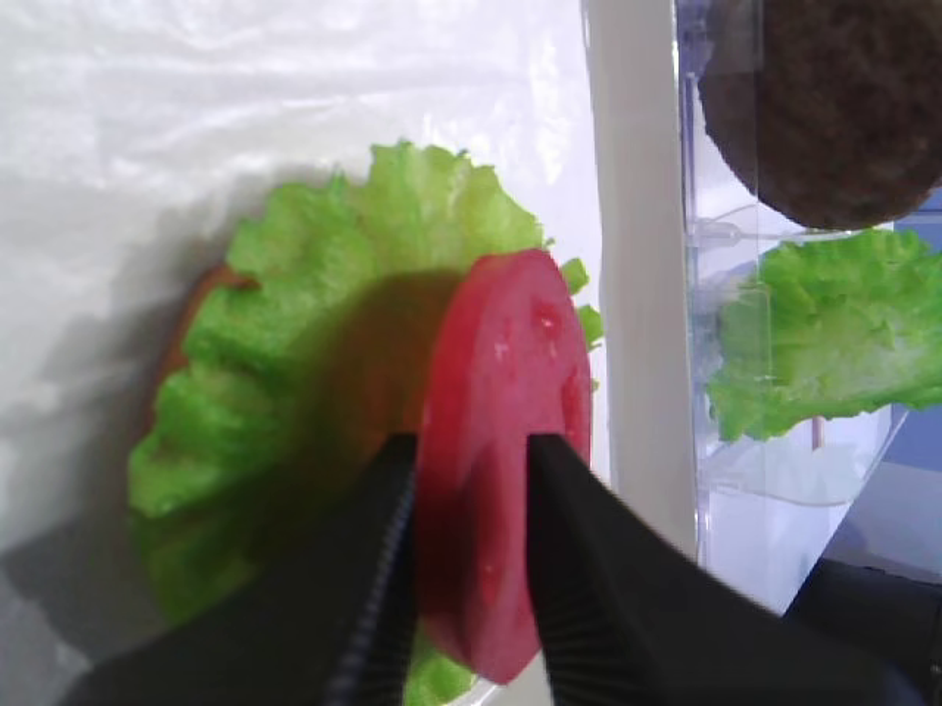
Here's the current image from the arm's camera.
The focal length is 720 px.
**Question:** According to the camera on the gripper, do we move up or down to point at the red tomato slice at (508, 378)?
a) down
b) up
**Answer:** b

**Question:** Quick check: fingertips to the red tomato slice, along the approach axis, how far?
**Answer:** 0.8 cm

